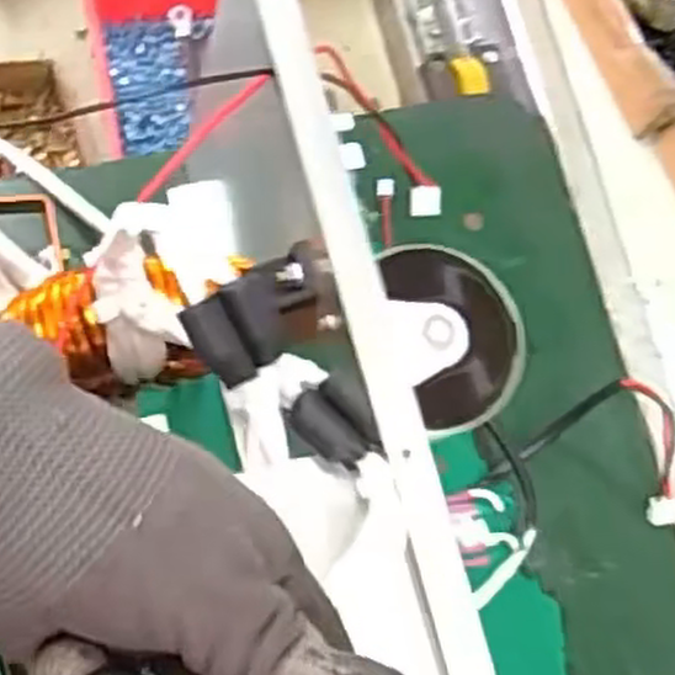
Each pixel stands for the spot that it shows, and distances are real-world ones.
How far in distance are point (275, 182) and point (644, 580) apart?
323 millimetres

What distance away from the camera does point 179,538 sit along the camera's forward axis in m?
0.198

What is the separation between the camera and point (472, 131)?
2.008ft

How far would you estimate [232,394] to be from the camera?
305mm

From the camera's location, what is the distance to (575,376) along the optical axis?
58.5 cm

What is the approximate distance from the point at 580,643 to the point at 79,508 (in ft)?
1.397

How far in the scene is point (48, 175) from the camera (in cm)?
54.1

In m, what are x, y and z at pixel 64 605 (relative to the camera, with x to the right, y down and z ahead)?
(-0.061, 0.060, 0.199)

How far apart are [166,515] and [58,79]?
0.504 m

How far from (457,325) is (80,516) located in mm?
227

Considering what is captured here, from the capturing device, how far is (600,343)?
596mm

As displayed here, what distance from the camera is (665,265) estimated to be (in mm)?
637

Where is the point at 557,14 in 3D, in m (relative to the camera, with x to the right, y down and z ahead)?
(0.135, -0.204, 0.659)

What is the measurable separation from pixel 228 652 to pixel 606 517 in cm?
41.3

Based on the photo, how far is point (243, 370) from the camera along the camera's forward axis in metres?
0.303

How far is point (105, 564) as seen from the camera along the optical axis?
0.633 feet

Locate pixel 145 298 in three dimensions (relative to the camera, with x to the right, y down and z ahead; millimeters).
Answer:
(-70, -14, 339)
